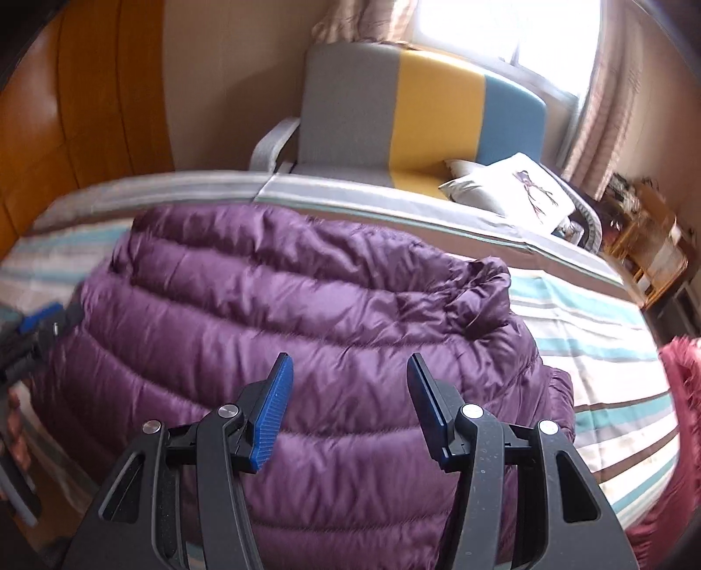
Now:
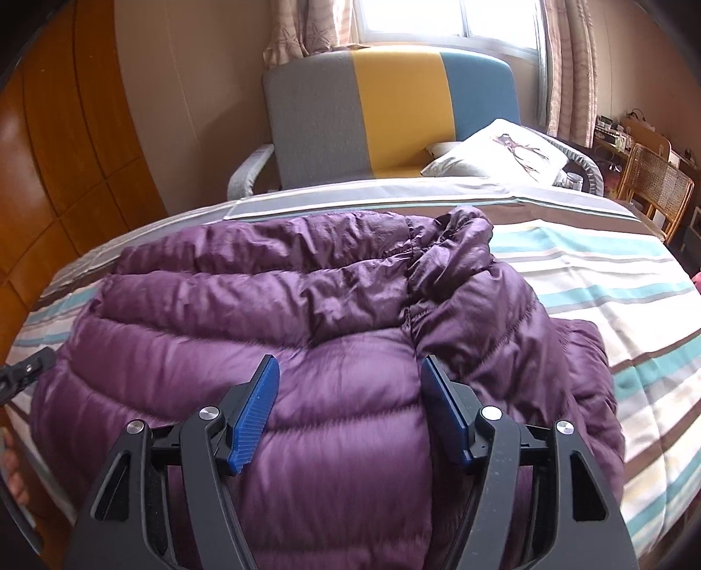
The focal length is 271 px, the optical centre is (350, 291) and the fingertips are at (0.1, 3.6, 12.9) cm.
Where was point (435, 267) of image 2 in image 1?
[468, 310]
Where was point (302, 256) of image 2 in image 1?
[364, 274]
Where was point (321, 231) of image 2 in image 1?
[381, 255]
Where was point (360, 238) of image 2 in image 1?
[412, 270]
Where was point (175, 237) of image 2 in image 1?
[227, 215]
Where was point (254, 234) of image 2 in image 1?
[317, 238]
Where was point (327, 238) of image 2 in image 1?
[385, 262]
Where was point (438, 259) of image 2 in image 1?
[471, 304]
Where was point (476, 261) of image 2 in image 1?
[502, 314]
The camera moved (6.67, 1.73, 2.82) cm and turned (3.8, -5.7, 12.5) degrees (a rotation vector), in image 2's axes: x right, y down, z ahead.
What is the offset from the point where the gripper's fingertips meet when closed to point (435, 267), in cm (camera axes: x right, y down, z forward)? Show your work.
Match in image 1: (468, 310)
Lens distortion: too large to triangulate
Depth ≈ 15.2 cm
Right of the camera = (x − centre x) × depth / focal length = (435 − 350) × 15.2 / 271 = 4.8 cm
Down from the camera = (y − centre y) × depth / focal length = (267 − 291) × 15.2 / 271 = -1.3 cm
Offset = (right, down, depth) − fingertips = (4.8, -1.3, 15.2) − (0.1, 3.6, 12.9) = (4.7, -4.9, 2.3) cm
Would the fingertips close on that exact spot? no
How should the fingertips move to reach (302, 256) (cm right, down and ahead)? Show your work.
Match in image 1: (364, 274)
Lens distortion: small
With the camera's turn undone = (364, 274) rotated by (-3.8, 5.7, -12.5) degrees = (389, 286)
Shift in x = 389 − 302 = 87 px
Pixels from centre = 389 − 350 = 39 px
Depth = (focal length × move right − pixels from centre × move ahead) / shift = (271 × 6.67 − 39 × 2.82) / 87 = (1807.57 − 109.98) / 87 = 1697.59 / 87 = 19.5 cm
Right of the camera = (x − centre x) × depth / focal length = (302 − 350) × 19.5 / 271 = -3.5 cm
Down from the camera = (y − centre y) × depth / focal length = (256 − 291) × 19.5 / 271 = -2.5 cm
Offset = (right, down, depth) − fingertips = (-3.5, -2.5, 19.5) − (0.1, 3.6, 12.9) = (-3.6, -6.1, 6.6) cm
Would the fingertips close on that exact spot? no
